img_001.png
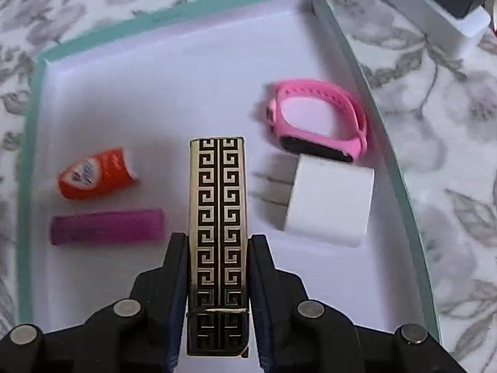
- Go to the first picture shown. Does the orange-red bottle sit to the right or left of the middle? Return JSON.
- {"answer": "left"}
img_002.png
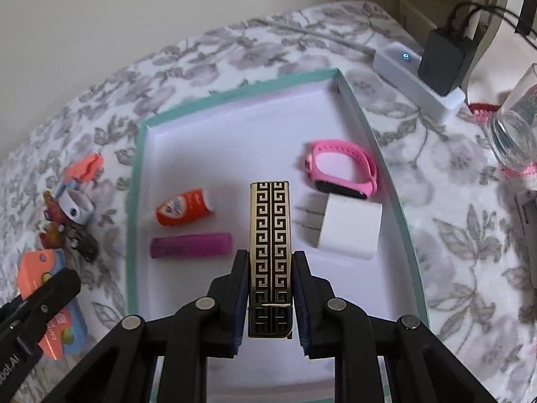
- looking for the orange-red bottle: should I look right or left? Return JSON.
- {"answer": "left"}
